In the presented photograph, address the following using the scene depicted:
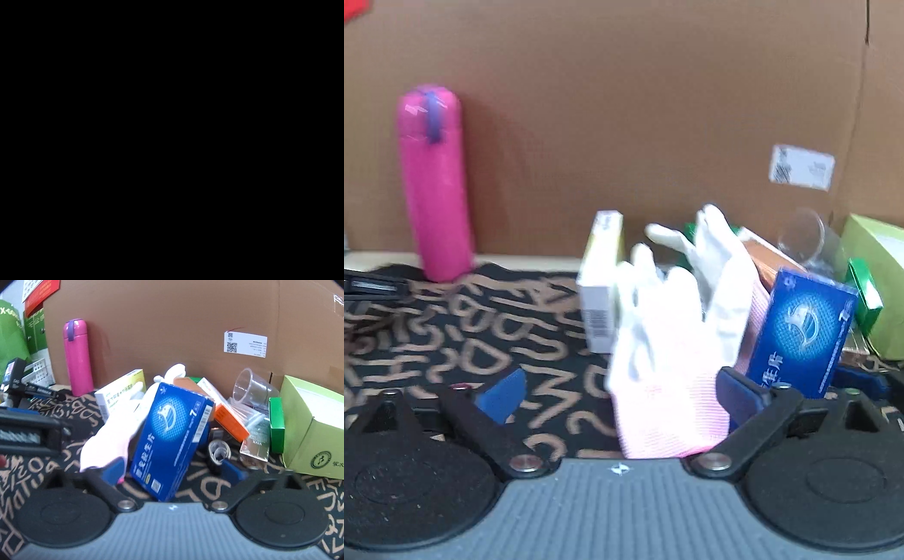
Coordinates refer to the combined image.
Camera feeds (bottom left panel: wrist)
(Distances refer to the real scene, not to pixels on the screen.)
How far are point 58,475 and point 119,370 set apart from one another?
0.329 m

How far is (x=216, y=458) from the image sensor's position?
0.185 m

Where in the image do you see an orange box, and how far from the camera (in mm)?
(230, 420), 186 mm

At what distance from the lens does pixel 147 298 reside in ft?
0.801

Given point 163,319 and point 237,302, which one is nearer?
point 237,302

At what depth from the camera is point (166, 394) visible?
151mm

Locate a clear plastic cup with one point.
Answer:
(254, 388)

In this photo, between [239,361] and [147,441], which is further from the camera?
[239,361]

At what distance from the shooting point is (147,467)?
0.157m

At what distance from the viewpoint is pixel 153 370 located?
0.330m

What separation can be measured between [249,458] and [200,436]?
0.275 feet

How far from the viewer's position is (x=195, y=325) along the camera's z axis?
0.254 metres

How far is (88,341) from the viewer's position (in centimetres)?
33.3

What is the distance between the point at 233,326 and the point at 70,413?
14.34 inches

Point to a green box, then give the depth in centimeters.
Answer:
(276, 426), 17.4 centimeters

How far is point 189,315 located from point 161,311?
54 mm

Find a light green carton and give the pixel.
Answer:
[311, 430]

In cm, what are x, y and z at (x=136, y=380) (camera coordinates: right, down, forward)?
(-7.0, -7.4, 29.3)

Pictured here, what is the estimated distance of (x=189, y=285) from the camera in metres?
0.211

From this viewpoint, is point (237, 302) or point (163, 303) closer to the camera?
point (237, 302)

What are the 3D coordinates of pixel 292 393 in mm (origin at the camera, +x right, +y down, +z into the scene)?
(200, -43, 211)
